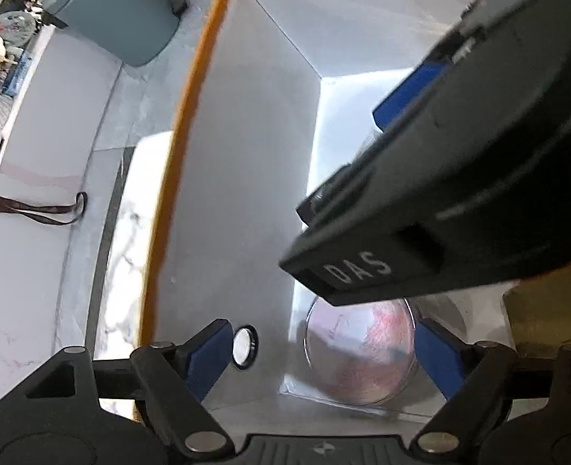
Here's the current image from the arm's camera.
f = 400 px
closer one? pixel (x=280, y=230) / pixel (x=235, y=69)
pixel (x=235, y=69)
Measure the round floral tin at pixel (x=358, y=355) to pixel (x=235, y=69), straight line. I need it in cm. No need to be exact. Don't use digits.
fifteen centimetres
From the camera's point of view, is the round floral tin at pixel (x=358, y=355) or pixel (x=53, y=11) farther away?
pixel (x=53, y=11)
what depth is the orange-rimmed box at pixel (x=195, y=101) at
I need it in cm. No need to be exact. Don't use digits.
sixteen centimetres
